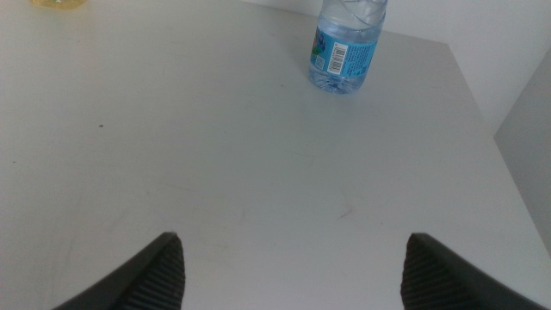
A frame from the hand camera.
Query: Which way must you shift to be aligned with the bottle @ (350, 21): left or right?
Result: right
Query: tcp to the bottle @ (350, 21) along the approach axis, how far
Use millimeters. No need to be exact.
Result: 298
